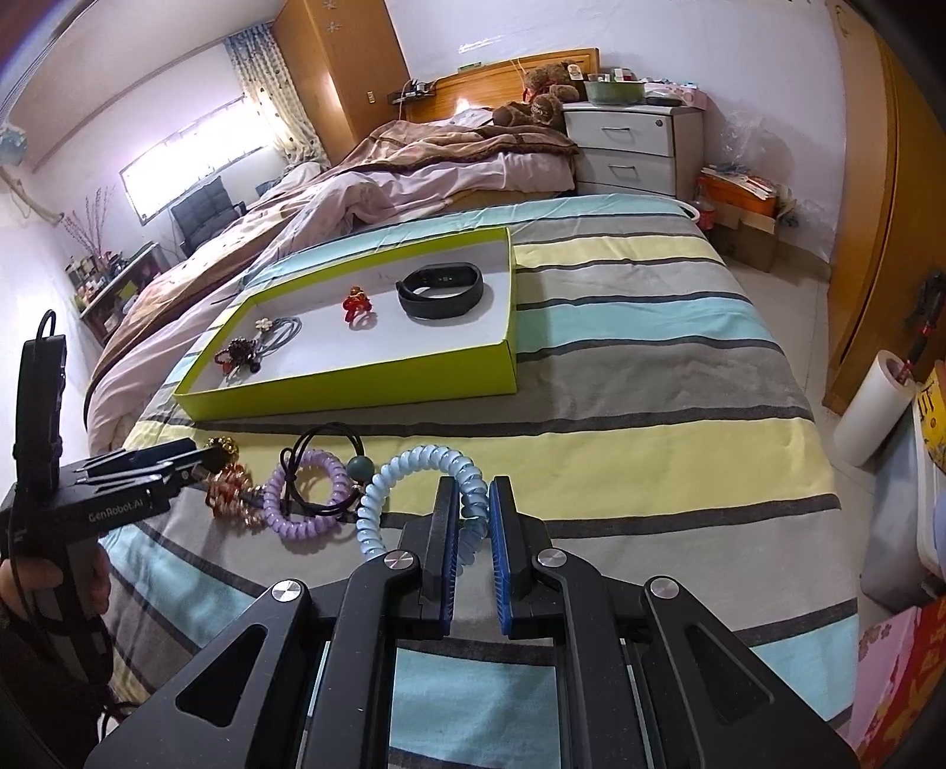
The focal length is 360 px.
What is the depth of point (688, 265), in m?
0.23
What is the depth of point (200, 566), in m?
0.15
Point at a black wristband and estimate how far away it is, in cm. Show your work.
Position in the image: (461, 273)
Edges: (398, 296), (483, 286)
Size in the image = √((483 − 398)² + (296 − 286)²) = 86 px
Actual size ≈ 6.1 cm
Distance from the camera = focal length × actual size / size in the image = 360 × 6.1 / 86 = 25.5 cm
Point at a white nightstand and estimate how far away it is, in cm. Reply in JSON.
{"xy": [642, 148], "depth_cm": 85.0}
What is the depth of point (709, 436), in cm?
14.0
